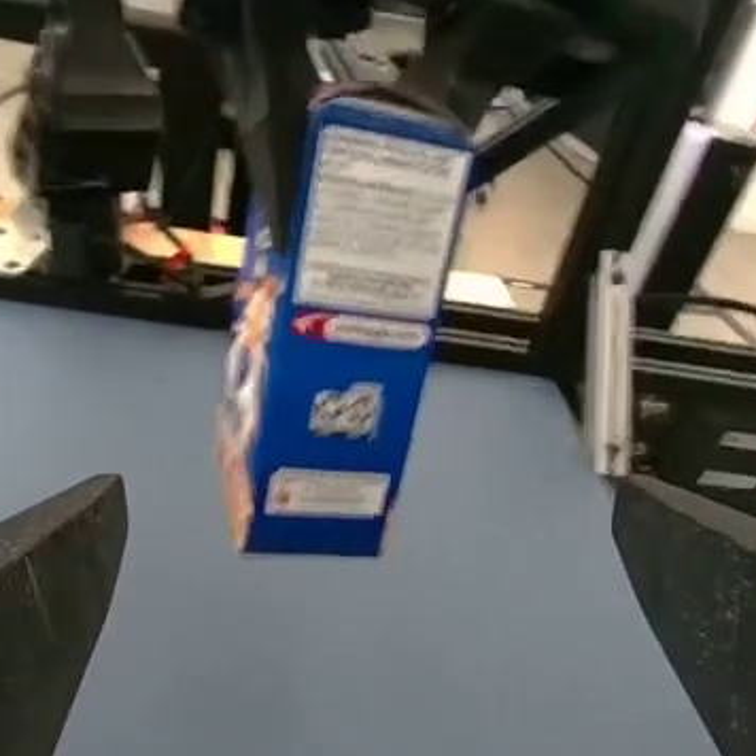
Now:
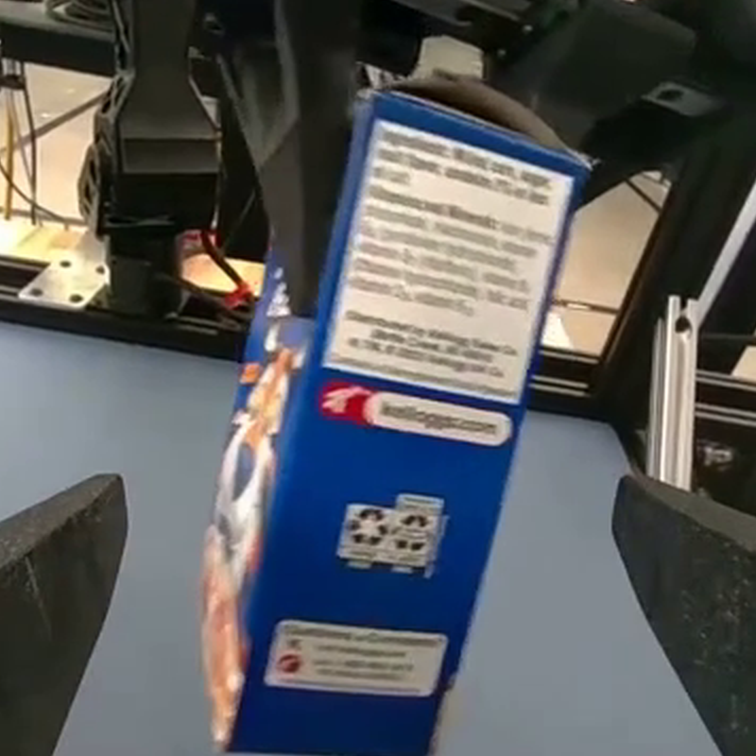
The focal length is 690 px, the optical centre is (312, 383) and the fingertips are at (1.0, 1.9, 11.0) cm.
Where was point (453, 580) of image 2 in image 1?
[389, 442]
